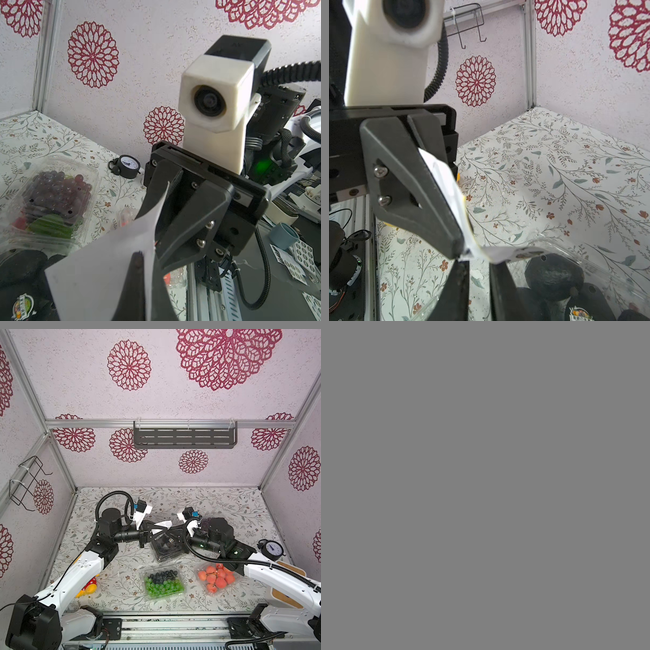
[request] does the white sticker sheet seen at column 444, row 178 fall within 4 inches of gripper tips
[reply] Yes
[request] does the black-fruit box seen at column 552, row 275 fall within 4 inches of gripper tips
[reply] No
